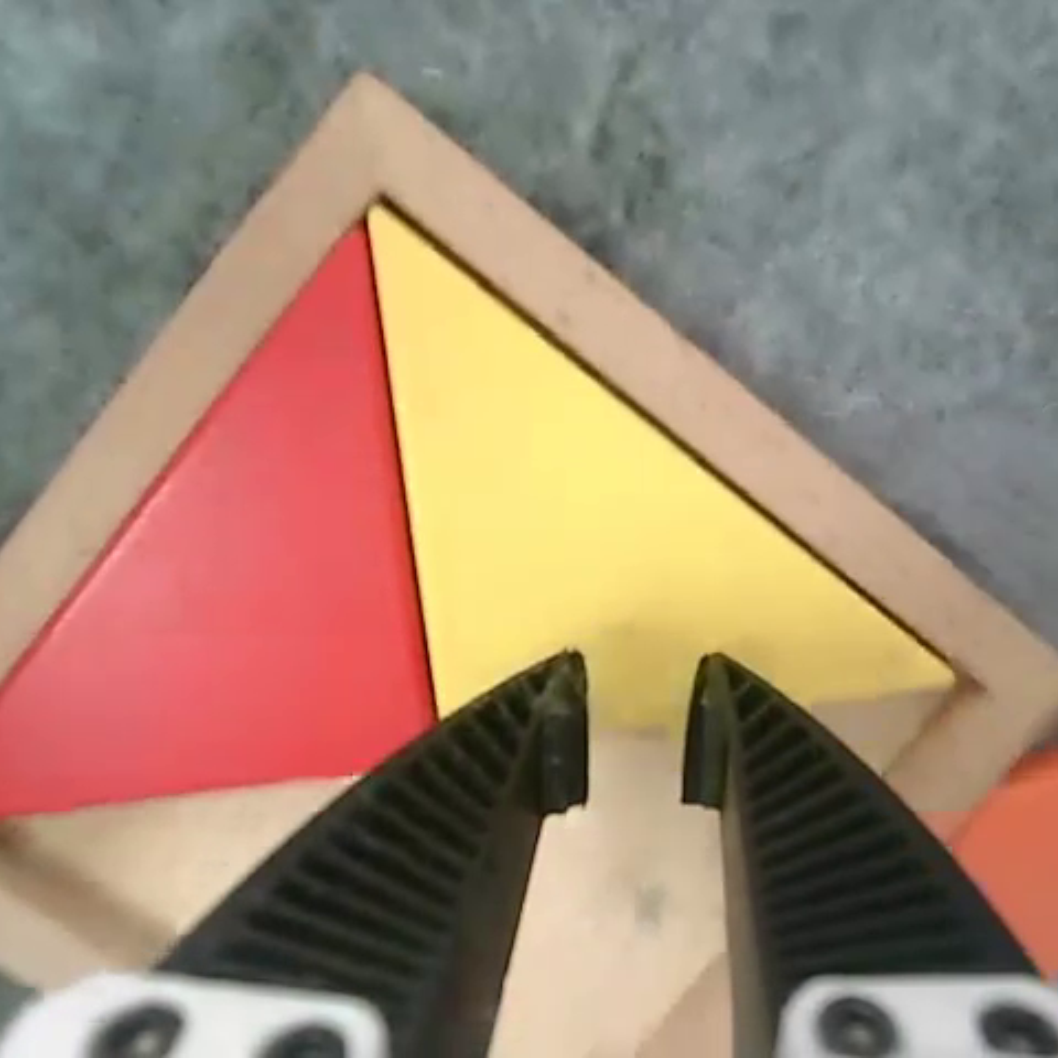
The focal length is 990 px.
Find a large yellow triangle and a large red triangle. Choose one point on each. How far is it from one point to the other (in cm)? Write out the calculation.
Large yellow triangle: pixel (569, 510), depth ≈ 12.5 cm
Large red triangle: pixel (214, 552), depth ≈ 12.3 cm
Difference across the image ≈ 4.4 cm
Depth difference = 12.5 - 12.3 = 0.2 cm
Straight-line distance = √(difference across the image² + depth difference²) = √(4.4² + 0.2²) = 4.4 cm
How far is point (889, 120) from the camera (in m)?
0.13
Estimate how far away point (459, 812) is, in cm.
9.7
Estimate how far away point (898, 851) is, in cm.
9.3
